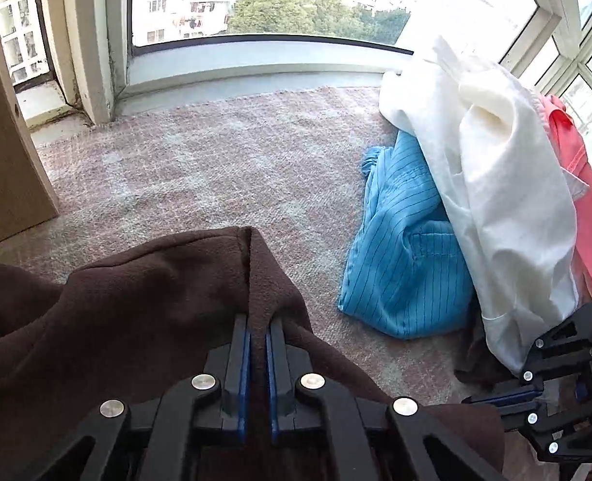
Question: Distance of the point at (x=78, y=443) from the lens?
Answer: Roughly 3.9 cm.

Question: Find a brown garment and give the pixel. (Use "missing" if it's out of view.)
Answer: (x=93, y=326)

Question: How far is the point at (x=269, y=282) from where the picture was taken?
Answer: Roughly 11.0 cm.

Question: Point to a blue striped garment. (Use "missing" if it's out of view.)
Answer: (x=399, y=273)

